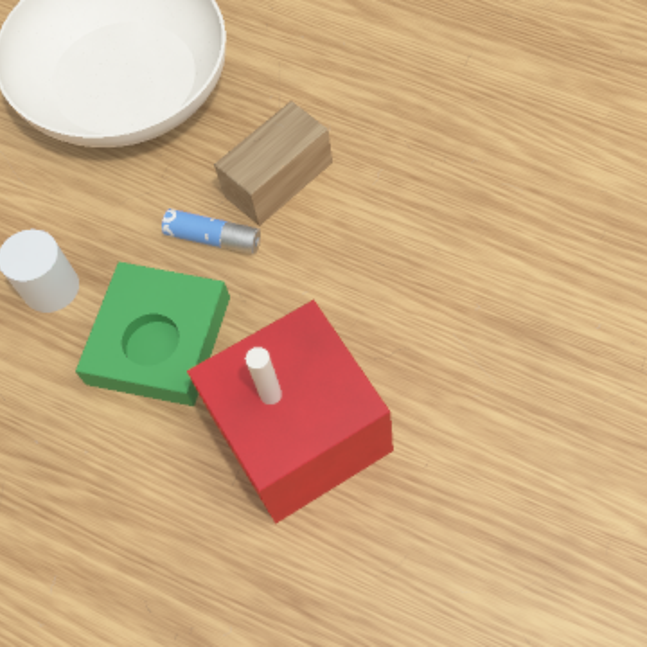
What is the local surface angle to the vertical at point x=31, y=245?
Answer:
90 deg
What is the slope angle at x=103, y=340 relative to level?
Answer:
0 deg
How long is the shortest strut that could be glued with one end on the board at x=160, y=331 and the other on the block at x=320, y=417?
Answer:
9 millimetres
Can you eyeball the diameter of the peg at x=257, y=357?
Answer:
9 millimetres
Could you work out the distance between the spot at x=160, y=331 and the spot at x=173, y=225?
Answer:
60 millimetres
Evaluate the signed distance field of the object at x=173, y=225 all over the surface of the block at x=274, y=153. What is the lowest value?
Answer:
6 millimetres
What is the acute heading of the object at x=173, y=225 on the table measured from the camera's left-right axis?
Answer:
17 deg
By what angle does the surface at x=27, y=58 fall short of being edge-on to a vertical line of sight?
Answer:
46 deg
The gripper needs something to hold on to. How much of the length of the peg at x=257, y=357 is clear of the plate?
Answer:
40 millimetres
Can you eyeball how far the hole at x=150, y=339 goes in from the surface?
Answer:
9 millimetres
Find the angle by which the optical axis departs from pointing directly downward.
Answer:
26 deg
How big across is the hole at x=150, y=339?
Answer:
28 millimetres
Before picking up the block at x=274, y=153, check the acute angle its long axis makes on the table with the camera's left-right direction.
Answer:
45 deg
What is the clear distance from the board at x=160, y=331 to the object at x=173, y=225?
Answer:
24 millimetres
